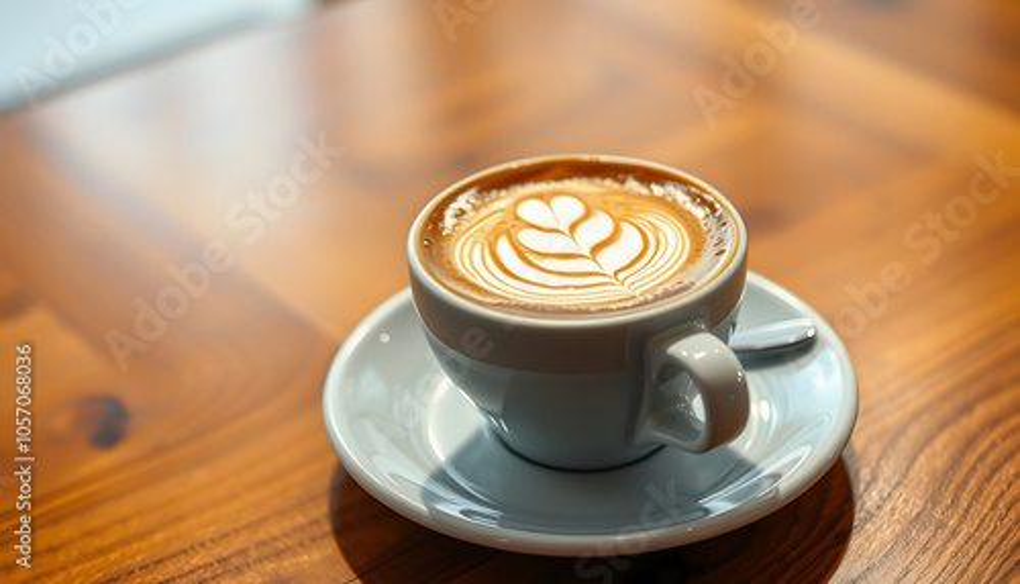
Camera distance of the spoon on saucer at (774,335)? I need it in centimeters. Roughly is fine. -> 57 cm.
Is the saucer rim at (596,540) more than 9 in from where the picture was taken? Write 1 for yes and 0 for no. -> 1
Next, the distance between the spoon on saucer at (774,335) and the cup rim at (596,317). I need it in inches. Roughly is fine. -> 4 in.
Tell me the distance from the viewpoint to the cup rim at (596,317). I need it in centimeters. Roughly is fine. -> 50 cm.
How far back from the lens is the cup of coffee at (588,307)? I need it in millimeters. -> 507 mm.
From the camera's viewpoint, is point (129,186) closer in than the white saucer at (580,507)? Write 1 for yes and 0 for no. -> 0
